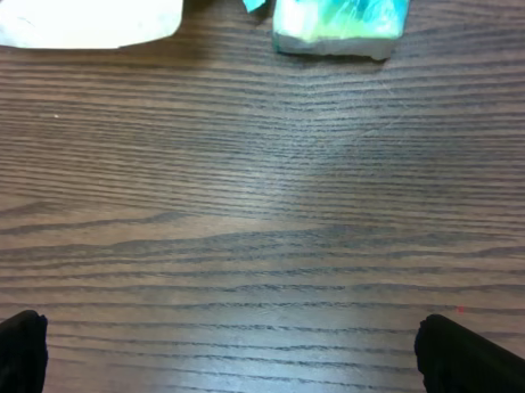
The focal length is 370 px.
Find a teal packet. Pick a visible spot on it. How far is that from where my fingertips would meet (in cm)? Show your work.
Where the fingertips would meet: pixel (240, 332), depth: about 9.5 cm
Teal packet: pixel (342, 16), depth: about 14.1 cm
Forward = object depth - fingertip depth = 14.1 - 9.5 = 4.6 cm
Right of the fingertips: about 3.9 cm
Down from the fingertips: about -10.4 cm
Distance = sqrt(forward^2 + right^2 + down^2) = sqrt(4.6^2 + 3.9^2 + (-10.4)^2) = 12.0 cm
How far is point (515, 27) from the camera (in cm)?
15.2
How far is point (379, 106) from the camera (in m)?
0.164
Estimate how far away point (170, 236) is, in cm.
18.7
